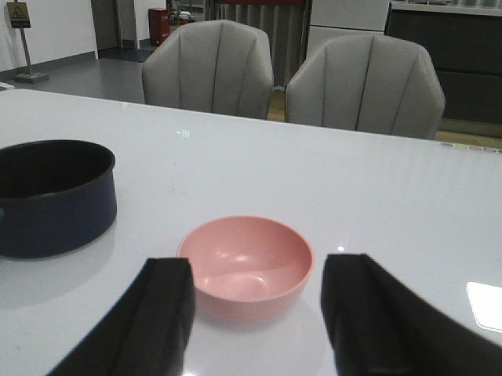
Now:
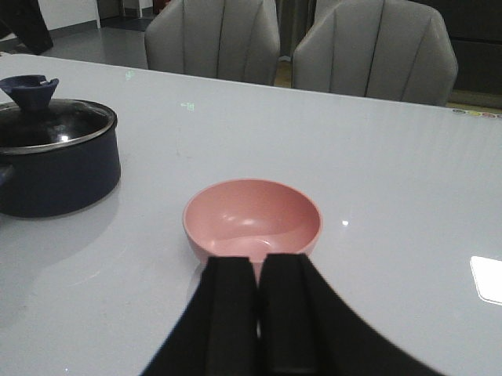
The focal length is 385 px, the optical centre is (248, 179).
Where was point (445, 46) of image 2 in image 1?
[432, 82]
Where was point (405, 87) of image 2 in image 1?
[394, 120]
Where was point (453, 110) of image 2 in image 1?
[442, 143]
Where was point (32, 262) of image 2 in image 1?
[27, 302]
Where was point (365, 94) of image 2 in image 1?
[356, 127]
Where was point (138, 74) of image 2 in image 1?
[134, 108]
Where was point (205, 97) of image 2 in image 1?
[200, 131]
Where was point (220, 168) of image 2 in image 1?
[214, 203]
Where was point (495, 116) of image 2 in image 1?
[481, 149]
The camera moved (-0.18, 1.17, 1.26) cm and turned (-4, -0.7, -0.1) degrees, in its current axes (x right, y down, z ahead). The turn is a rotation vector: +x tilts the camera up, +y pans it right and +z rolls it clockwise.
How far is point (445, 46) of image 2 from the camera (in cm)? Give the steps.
Match in image 1: (432, 82)
Lens distortion: small
Without the rotation = (432, 82) rotated by (4, 0.7, 0.1) degrees = (442, 53)
Parallax in y = 53 - 46 = 7 px, too small to triangulate
Depth by eye ≈ 111.0 cm
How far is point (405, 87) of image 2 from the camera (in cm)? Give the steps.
Match in image 1: (394, 120)
Lens distortion: small
Without the rotation = (394, 120) rotated by (4, 0.7, 0.1) degrees = (402, 92)
Parallax in y = 92 - 87 = 5 px, too small to triangulate
Depth by eye ≈ 120.6 cm
